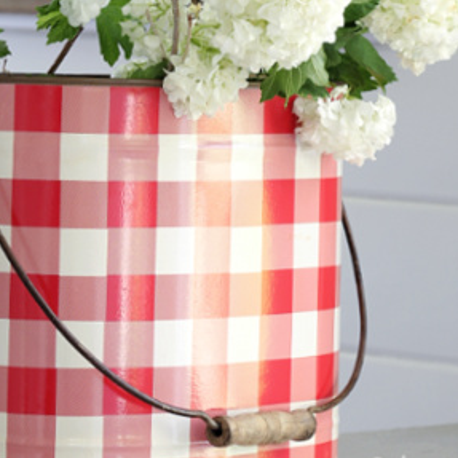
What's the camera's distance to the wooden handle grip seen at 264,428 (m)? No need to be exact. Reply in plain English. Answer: The camera sees the wooden handle grip seen at 264,428 at a depth of 1.3 meters.
